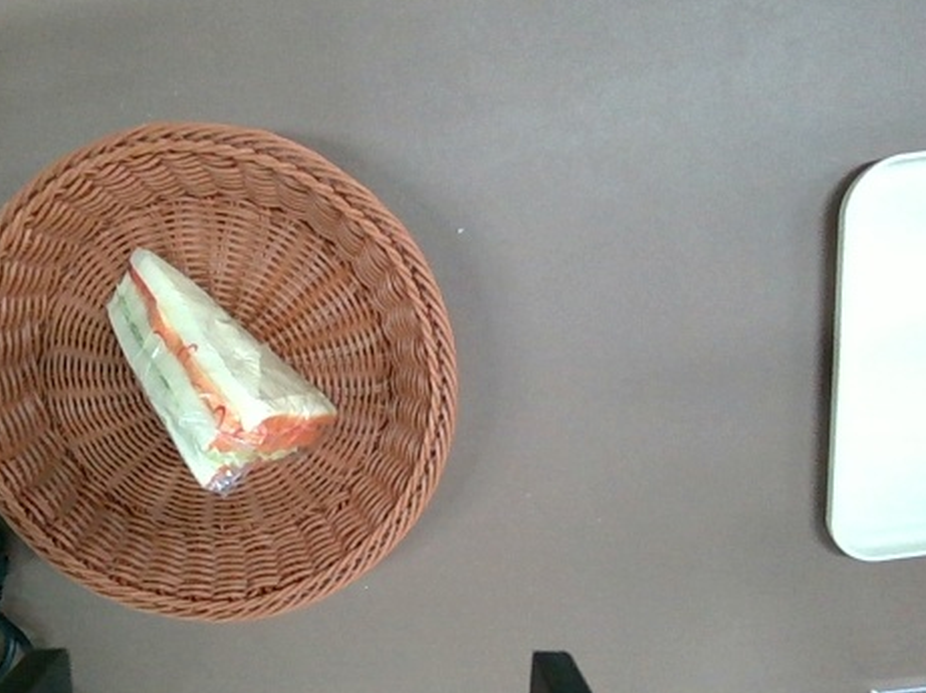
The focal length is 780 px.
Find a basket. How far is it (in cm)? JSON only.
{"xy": [39, 467], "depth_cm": 48.1}
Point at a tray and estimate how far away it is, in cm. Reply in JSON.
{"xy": [922, 354], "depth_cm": 49.4}
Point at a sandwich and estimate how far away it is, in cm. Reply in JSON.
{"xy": [211, 370], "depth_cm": 39.1}
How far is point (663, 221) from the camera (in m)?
0.473
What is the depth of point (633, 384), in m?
0.501
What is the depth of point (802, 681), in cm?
56.1
